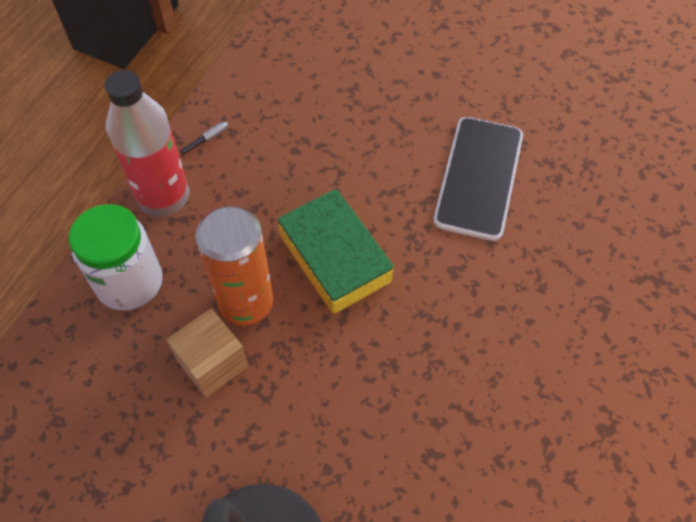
Query: Need the farther of the spot at pixel x=47, y=257 and the can at x=236, y=264 from the camera.
A. the can at x=236, y=264
B. the spot at pixel x=47, y=257
Result: B
Query: What is the distance between the camera and the jar at x=115, y=257?
A. 21.5 centimetres
B. 37.3 centimetres
C. 12.4 centimetres
D. 64.7 centimetres
Result: D
Query: Next: depth of the spot at pixel x=581, y=40 minus depth of the spot at pixel x=111, y=109.
A. 36.8 centimetres
B. 24.0 centimetres
Result: B
Query: Is the spot at pixel x=110, y=158 farther from the camera than the sponge at x=335, y=250, or is it the other way around?
A. the spot at pixel x=110, y=158
B. the sponge at x=335, y=250
Result: A
Query: Camera-to-cube at x=208, y=352 range?
A. 31.3 centimetres
B. 65.6 centimetres
C. 15.0 centimetres
D. 7.2 centimetres
Result: B
Query: Camera-to-spot at pixel x=256, y=521 range?
A. 30.0 centimetres
B. 61.7 centimetres
Result: B
Query: How far does the camera sit from the spot at pixel x=135, y=132?
A. 101.5 centimetres
B. 66.9 centimetres
Result: B
Query: How far is the spot at pixel x=593, y=362 from me, looking through this camera?
A. 204.0 centimetres
B. 119.9 centimetres
C. 70.5 centimetres
Result: C
